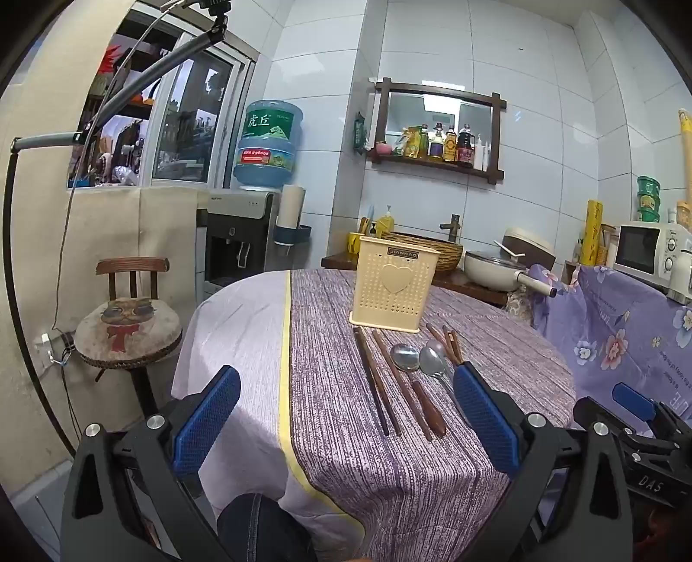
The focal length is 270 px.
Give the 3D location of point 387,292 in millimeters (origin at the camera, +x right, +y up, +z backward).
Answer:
(72, -4, -461)

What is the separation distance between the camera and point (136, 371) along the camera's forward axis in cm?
52.8

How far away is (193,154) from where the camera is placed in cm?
92.4

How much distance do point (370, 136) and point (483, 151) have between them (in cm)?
64.7

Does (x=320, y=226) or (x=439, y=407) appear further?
(x=320, y=226)

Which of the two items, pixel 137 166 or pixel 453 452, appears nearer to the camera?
pixel 453 452

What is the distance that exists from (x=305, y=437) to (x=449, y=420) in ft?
0.51

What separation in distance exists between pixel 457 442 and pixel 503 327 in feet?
1.48

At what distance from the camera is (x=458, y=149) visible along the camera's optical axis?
1.15m

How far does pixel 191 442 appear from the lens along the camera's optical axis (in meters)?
0.06

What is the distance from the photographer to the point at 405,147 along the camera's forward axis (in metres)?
1.25

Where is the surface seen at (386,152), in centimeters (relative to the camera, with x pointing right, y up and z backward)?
(21.3, 74.1, -128.1)

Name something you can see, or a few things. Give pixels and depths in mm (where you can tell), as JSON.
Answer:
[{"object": "microwave", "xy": [646, 250]}, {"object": "wooden-handled spoon", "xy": [415, 380], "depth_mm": 326}, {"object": "water dispenser", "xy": [242, 233]}, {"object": "cream perforated utensil holder", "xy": [393, 289], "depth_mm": 458}, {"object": "cat cushion", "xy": [127, 328], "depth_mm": 471}]

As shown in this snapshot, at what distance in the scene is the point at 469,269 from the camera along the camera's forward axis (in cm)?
101.0

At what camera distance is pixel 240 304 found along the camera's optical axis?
0.48 m

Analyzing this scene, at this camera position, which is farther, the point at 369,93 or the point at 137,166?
the point at 369,93

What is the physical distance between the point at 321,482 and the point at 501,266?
975mm

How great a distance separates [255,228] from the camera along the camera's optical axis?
944 millimetres
